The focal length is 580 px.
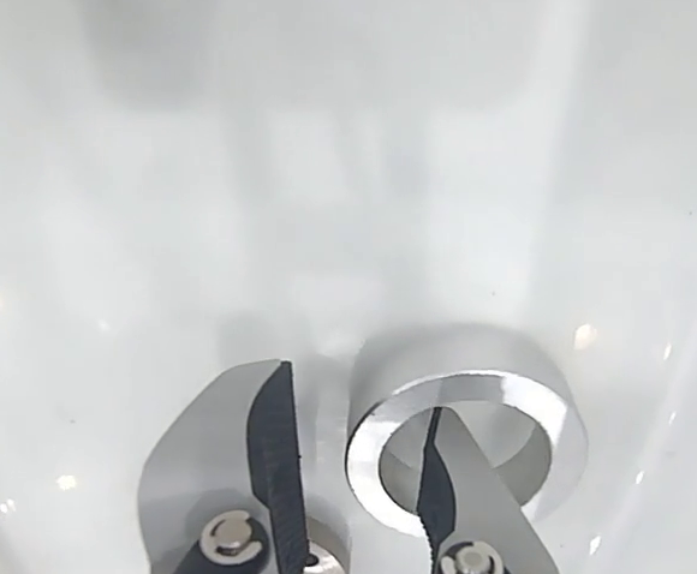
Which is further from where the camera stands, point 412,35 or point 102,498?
point 102,498

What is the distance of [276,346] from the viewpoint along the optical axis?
0.120 m

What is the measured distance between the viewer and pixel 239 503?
0.278 feet

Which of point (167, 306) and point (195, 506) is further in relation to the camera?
point (167, 306)

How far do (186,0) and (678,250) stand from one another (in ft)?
0.304

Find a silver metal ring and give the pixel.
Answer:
[490, 408]

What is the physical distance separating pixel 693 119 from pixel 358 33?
56mm

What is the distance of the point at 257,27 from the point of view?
0.095 meters

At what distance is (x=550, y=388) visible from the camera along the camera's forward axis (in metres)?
0.112

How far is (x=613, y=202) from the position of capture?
105mm

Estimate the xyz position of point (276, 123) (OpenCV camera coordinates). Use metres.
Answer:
(-0.012, -0.026, 0.101)

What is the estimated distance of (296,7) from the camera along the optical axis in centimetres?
9.4

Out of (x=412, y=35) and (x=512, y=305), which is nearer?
(x=412, y=35)

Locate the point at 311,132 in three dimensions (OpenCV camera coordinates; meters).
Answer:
(-0.006, -0.025, 0.101)

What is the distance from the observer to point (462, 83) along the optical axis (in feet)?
0.320

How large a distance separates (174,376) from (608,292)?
91 millimetres

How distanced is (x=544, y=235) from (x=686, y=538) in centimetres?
10.5

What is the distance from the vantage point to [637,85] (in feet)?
0.318
